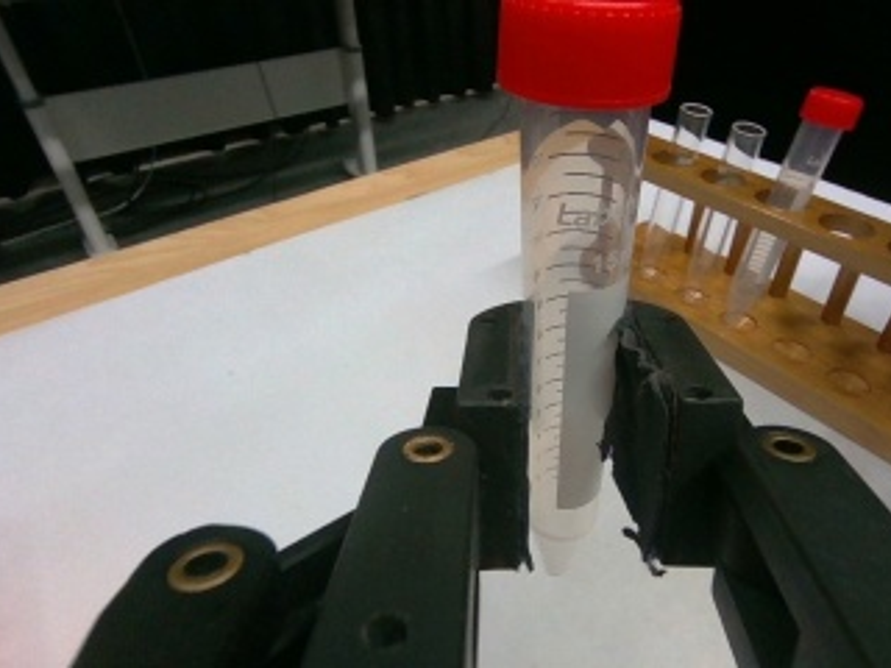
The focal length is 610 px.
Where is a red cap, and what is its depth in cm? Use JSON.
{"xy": [586, 48], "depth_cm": 6.0}
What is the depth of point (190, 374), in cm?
30.1
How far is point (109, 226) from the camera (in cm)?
164.3
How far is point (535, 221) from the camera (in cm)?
7.3
